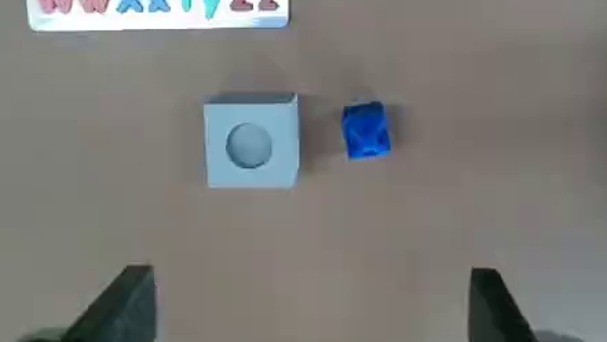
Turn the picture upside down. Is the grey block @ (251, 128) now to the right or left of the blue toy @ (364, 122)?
Right
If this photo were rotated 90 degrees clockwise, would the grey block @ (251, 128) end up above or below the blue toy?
Above
